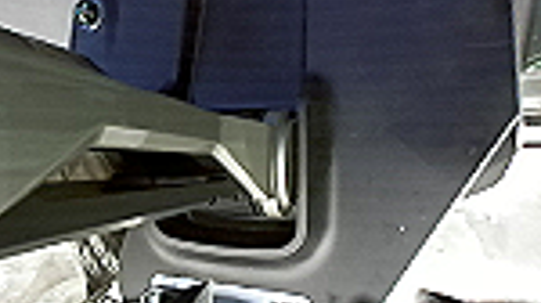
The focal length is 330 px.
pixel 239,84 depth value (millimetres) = 464
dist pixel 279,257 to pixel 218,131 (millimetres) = 211
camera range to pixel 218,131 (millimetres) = 238
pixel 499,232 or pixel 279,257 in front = pixel 279,257
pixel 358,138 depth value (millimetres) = 388
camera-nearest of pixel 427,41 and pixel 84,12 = pixel 427,41
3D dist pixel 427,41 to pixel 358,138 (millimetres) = 138
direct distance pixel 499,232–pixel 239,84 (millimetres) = 549
